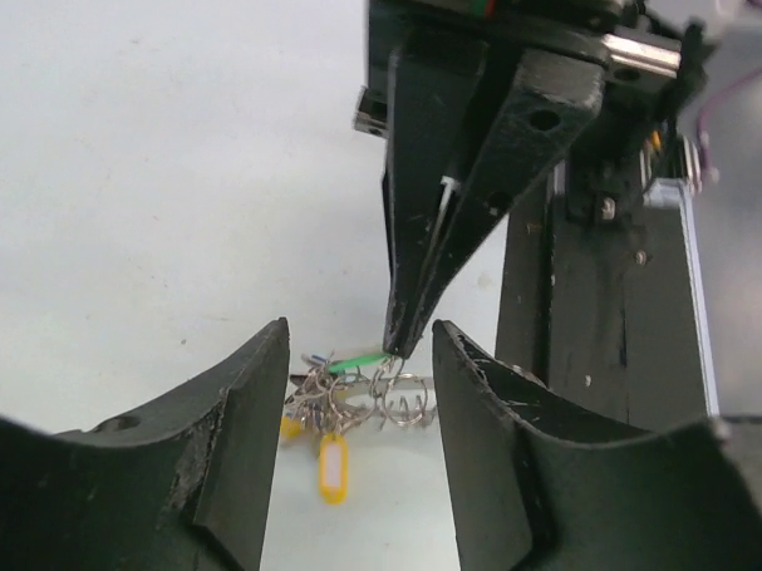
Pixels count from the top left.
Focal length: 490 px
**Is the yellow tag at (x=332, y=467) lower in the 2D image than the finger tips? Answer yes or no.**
Yes.

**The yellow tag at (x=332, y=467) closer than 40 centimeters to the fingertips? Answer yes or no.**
Yes.

